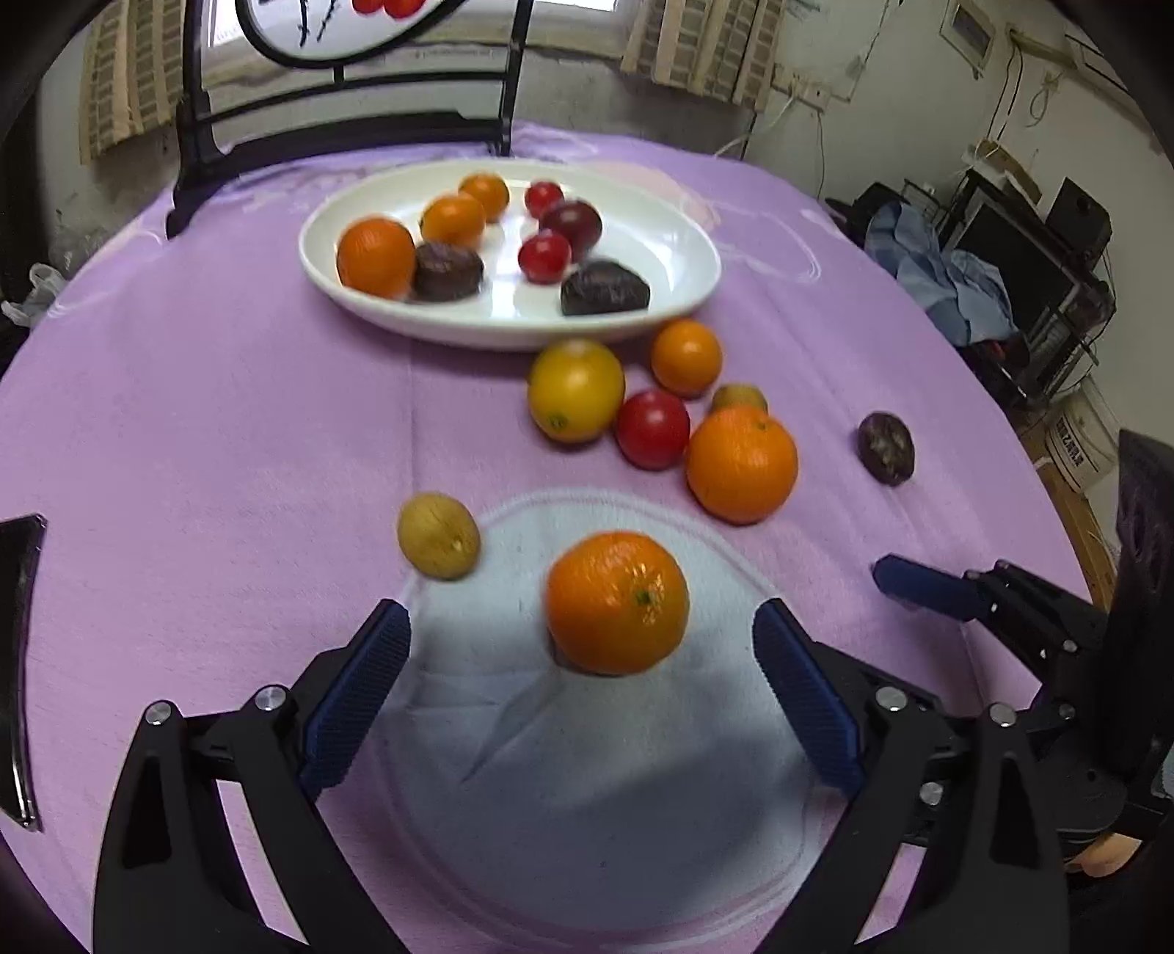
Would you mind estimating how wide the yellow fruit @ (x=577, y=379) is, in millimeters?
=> I'd say 36 mm.
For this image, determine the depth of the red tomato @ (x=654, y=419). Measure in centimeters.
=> The depth is 17.1 cm.
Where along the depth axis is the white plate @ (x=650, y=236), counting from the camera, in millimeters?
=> Somewhere near 291 mm.
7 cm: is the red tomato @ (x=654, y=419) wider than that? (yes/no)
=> no
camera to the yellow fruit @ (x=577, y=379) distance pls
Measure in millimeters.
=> It's 160 mm away.
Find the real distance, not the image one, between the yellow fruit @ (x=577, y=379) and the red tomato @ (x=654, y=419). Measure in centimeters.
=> My estimate is 3.4 cm.
